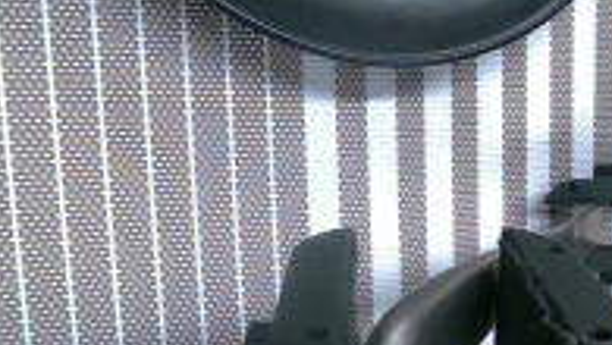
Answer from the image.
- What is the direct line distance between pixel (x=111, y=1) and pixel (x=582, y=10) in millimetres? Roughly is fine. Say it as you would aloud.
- One hundred seventy-seven millimetres
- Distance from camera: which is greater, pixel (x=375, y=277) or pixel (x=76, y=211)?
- Pixel (x=375, y=277)
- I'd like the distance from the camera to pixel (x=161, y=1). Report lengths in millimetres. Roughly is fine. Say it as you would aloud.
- Two hundred fourteen millimetres
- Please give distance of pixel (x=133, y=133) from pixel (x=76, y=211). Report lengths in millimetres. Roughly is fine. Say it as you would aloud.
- Twenty-nine millimetres
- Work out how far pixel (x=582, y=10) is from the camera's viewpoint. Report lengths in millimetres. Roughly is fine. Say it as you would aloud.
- Two hundred sixty-nine millimetres
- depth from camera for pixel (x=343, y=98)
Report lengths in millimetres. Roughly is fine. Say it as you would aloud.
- Two hundred thirty-five millimetres
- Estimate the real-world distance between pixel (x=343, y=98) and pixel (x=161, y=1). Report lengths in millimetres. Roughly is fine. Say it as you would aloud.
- Sixty-five millimetres
